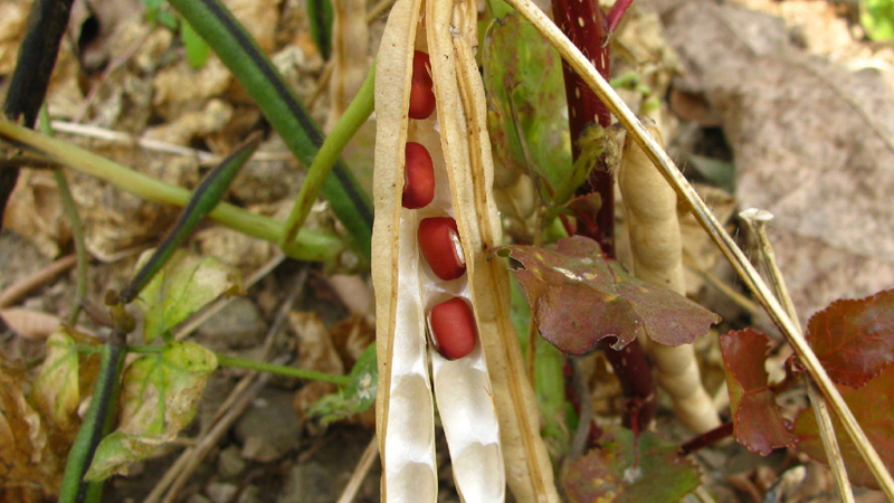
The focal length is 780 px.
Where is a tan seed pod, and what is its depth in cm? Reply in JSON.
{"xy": [663, 273], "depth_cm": 10.0}
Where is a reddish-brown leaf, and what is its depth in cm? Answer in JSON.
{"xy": [601, 299], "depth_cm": 8.3}
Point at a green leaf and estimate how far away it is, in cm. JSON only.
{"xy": [526, 102], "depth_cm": 10.6}
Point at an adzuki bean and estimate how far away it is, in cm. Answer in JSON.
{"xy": [418, 177], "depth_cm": 8.4}
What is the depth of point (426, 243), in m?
0.087
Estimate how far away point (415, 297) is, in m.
0.088
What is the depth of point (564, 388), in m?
0.116
